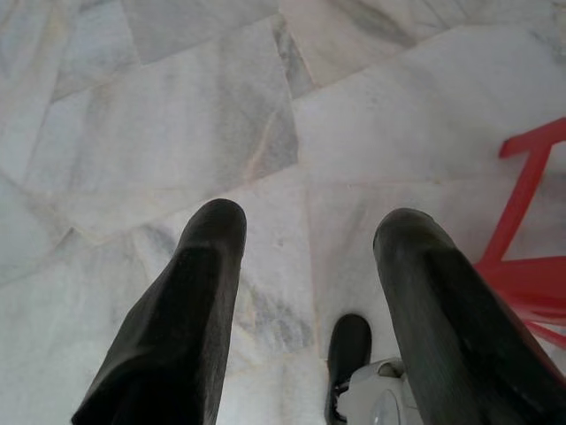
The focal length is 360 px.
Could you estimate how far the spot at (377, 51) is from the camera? It's 70.7 centimeters away.
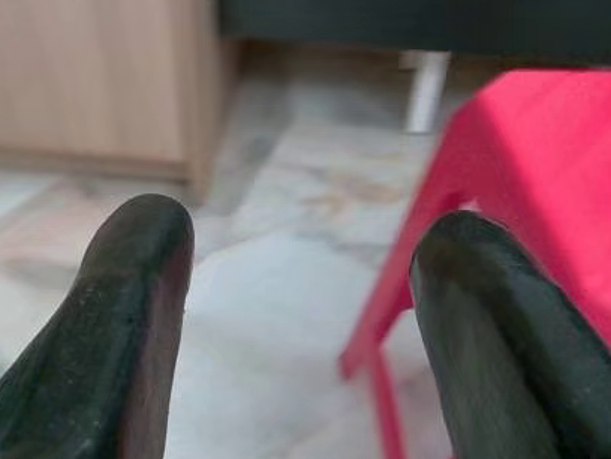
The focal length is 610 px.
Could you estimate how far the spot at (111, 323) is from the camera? It's 6.4 centimeters away.
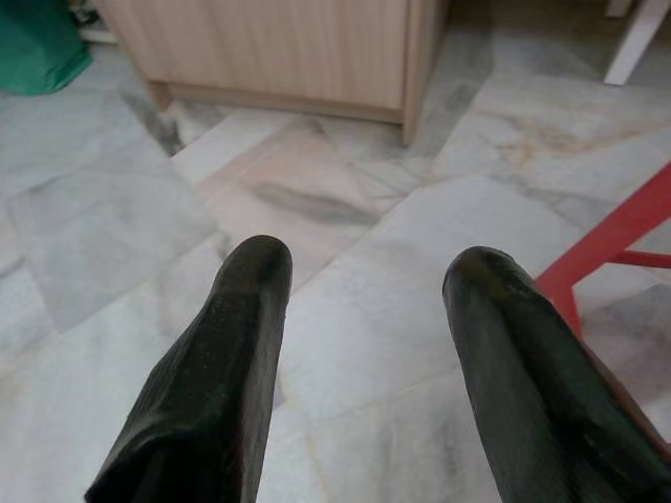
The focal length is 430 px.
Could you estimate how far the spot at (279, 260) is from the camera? It's 9.8 centimeters away.
